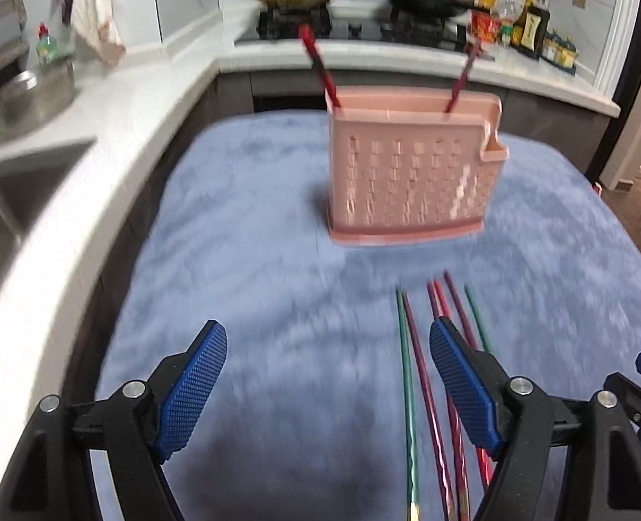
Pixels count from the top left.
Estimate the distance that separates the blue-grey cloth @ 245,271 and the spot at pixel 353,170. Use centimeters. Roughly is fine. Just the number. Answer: 14
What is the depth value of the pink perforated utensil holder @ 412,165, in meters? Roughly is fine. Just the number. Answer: 0.27
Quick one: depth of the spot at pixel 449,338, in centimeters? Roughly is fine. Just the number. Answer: 10
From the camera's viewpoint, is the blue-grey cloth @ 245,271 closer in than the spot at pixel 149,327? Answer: No.
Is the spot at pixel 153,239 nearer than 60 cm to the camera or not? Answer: Yes.
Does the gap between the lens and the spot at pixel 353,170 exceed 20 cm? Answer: Yes.
